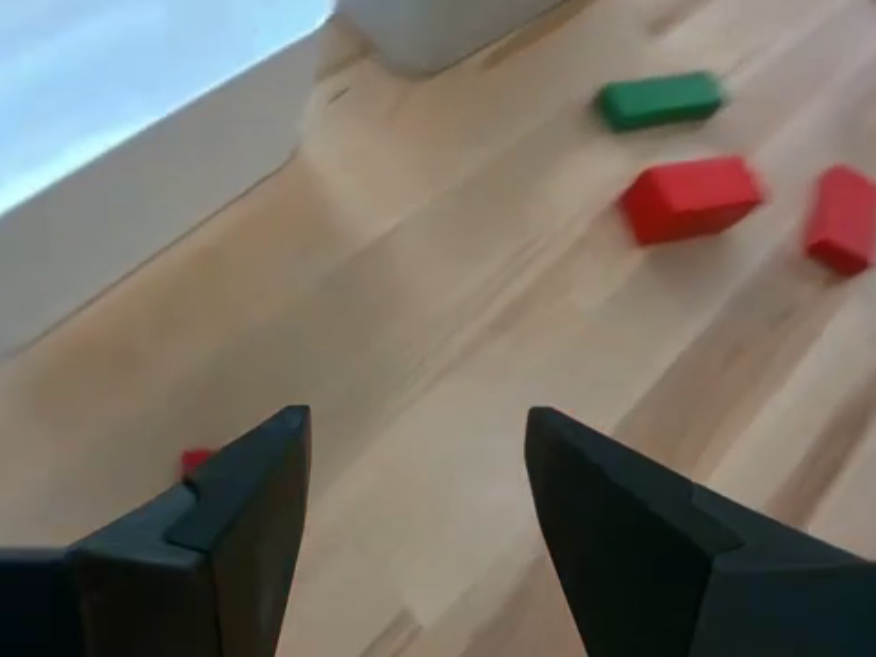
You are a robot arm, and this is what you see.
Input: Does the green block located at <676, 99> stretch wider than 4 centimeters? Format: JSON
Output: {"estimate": false}
